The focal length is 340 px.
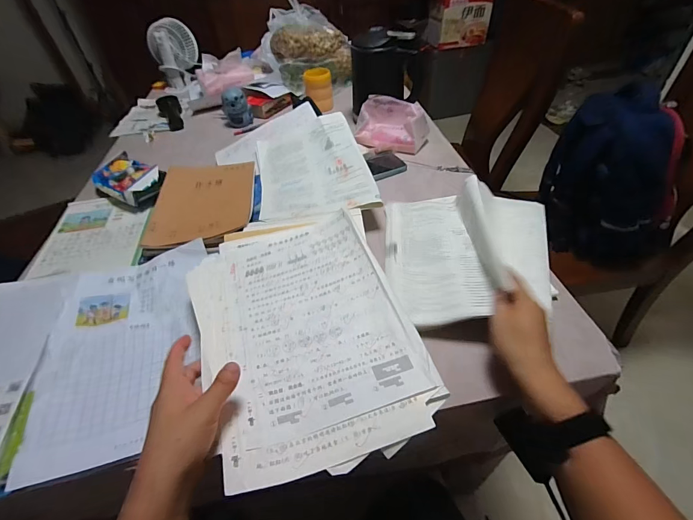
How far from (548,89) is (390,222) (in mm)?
720

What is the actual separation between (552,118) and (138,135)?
97.70 inches

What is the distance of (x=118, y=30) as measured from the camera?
2.048 meters

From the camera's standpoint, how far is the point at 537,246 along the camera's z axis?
1.757 feet

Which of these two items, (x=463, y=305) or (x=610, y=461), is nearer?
(x=610, y=461)

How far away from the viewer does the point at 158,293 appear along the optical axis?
20.20 inches

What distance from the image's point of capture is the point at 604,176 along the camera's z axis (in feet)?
2.596

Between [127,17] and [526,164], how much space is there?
2.461m

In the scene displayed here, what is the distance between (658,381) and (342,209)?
1.330m

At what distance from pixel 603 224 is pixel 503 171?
0.393 metres

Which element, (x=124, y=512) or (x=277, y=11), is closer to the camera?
(x=124, y=512)

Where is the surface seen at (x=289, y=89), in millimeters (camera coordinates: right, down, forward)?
(-170, -510, 1017)

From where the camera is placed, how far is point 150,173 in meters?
0.678

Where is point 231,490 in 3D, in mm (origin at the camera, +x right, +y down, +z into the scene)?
(-93, 187, 277)

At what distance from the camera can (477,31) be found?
6.778 ft

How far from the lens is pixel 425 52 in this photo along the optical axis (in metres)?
2.240

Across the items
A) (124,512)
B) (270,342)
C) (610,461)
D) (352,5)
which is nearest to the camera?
(124,512)

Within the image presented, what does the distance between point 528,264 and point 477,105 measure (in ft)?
3.237

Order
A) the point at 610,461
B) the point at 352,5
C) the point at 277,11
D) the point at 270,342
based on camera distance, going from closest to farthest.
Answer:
1. the point at 610,461
2. the point at 270,342
3. the point at 277,11
4. the point at 352,5

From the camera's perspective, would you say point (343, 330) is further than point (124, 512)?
Yes

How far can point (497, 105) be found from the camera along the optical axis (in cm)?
113.3

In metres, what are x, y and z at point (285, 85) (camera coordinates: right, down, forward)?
(-0.188, -0.536, 1.048)

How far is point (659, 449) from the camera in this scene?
1060 millimetres
